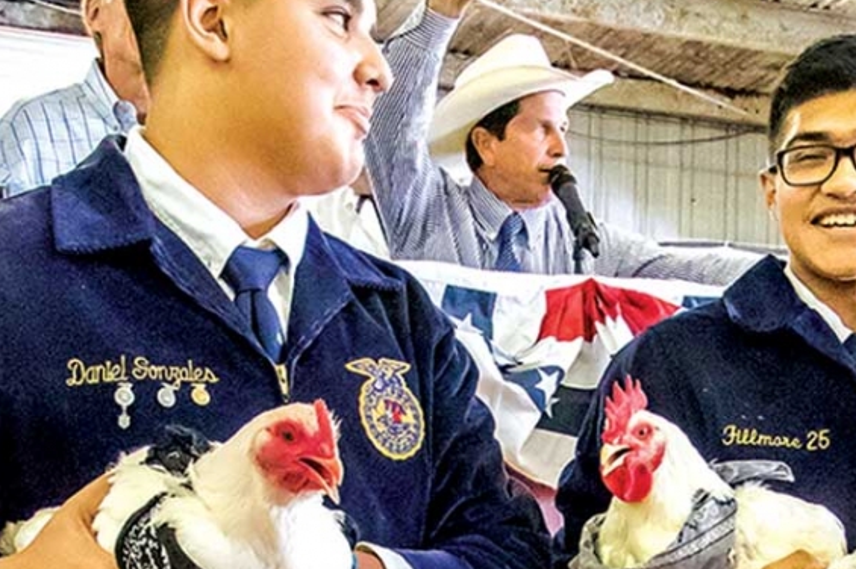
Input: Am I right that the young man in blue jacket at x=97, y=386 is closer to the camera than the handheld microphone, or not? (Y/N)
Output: Y
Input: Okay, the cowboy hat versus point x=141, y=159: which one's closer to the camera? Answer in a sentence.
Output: Of the two, the cowboy hat and point x=141, y=159, the one nearest the camera is point x=141, y=159.
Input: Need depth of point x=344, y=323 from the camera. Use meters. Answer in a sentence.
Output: Relative to the camera, point x=344, y=323 sits at a depth of 1.64 meters.
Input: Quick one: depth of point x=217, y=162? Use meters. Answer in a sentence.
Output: Measured from the camera, point x=217, y=162 is 1.60 meters away.
